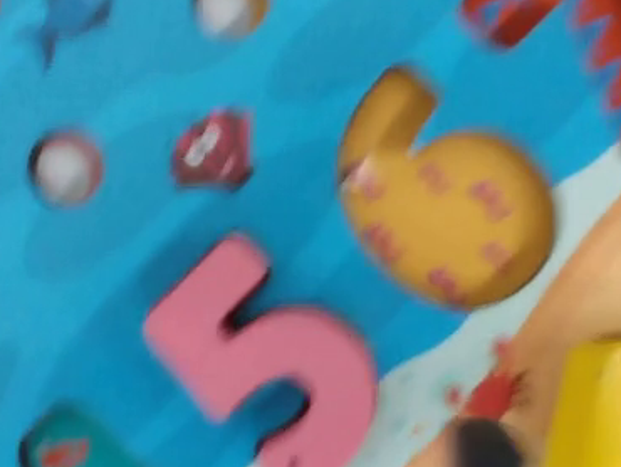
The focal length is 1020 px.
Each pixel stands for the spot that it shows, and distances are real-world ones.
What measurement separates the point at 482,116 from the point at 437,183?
0.48 inches

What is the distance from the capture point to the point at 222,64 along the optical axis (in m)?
0.153

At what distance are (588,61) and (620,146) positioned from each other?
14mm

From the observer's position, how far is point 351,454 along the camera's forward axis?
0.146 m

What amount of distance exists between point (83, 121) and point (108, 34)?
0.045 feet

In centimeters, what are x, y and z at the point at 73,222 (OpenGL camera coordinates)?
(-3.6, 0.2, -15.5)

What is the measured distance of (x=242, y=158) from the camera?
0.153 meters

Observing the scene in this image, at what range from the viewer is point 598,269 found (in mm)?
151

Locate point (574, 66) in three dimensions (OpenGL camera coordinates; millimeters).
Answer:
(39, 25, -151)

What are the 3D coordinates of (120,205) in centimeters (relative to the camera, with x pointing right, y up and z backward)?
(-2.9, 0.4, -15.4)

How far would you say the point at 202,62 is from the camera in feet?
0.501

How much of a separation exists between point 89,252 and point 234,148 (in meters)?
0.027

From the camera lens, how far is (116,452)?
15.7 centimetres

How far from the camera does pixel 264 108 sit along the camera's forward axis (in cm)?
15.2

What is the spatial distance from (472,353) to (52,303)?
64mm

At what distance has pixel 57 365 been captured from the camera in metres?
0.155

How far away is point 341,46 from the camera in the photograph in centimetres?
15.1

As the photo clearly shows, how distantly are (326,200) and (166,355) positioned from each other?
1.29 inches
